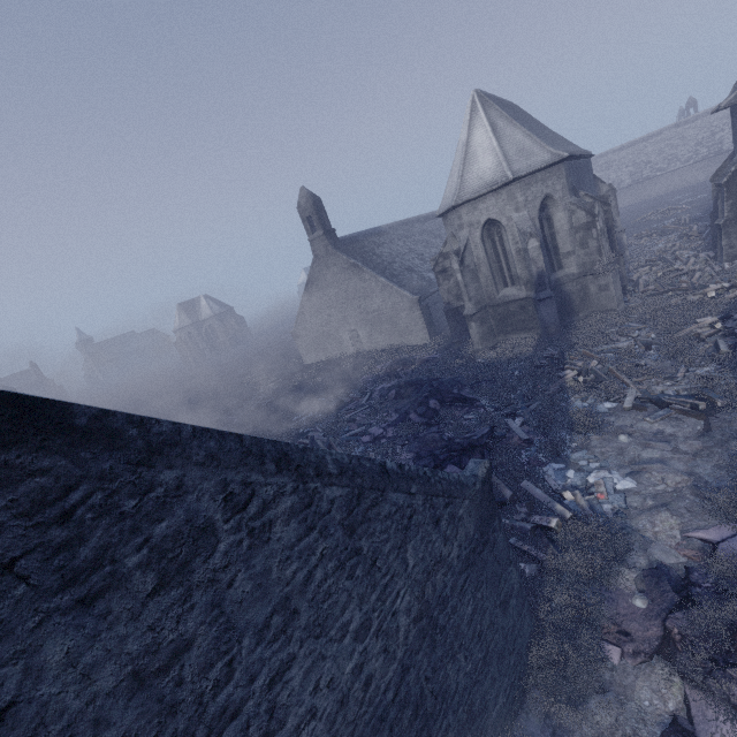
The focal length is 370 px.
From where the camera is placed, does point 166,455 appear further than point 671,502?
No

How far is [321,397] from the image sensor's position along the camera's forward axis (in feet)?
75.0

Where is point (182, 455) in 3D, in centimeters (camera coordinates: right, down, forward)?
(-121, 57, 240)

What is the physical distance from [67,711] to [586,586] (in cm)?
721

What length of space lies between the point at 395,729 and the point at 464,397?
11.8m

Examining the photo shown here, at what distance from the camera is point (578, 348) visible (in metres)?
15.3

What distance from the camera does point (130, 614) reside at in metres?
2.12

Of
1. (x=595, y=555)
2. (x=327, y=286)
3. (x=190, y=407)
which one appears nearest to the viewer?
(x=595, y=555)

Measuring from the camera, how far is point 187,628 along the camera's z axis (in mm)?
2328

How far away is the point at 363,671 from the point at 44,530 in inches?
115

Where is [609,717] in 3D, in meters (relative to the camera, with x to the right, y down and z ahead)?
(3.20, 4.63, 4.89)

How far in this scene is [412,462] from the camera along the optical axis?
11.6 m

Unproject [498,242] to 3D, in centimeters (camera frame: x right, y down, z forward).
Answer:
(641, -623, 1822)

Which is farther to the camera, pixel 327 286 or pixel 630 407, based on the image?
pixel 327 286

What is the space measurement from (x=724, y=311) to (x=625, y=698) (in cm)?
1428

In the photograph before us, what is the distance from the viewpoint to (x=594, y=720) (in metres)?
4.92

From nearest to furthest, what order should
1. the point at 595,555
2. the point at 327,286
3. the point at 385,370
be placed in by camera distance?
the point at 595,555
the point at 385,370
the point at 327,286

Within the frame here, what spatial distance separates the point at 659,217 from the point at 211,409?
46827 millimetres

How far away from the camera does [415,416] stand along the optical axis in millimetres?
14633

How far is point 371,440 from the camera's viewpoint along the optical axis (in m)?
13.8

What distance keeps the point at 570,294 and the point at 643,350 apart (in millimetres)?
5290

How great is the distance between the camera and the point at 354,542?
3391 millimetres

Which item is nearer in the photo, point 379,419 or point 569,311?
point 379,419
